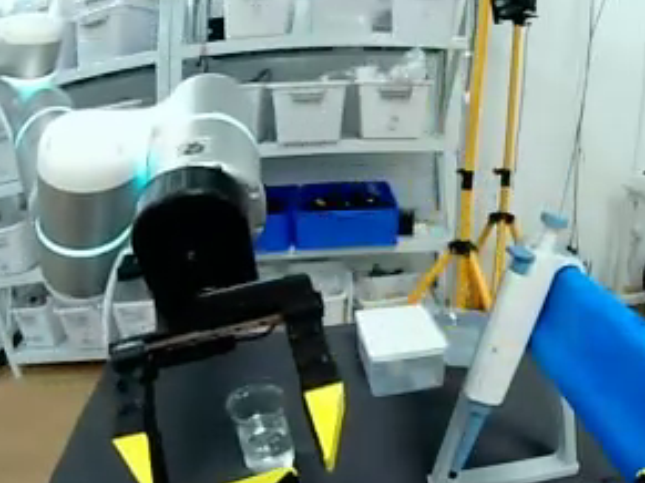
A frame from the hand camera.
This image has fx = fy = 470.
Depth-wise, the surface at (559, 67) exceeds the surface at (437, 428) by 166 cm.
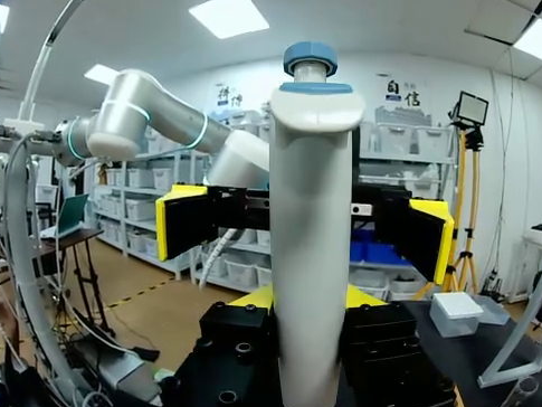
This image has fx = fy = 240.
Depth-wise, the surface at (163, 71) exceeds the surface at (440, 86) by 103 cm.
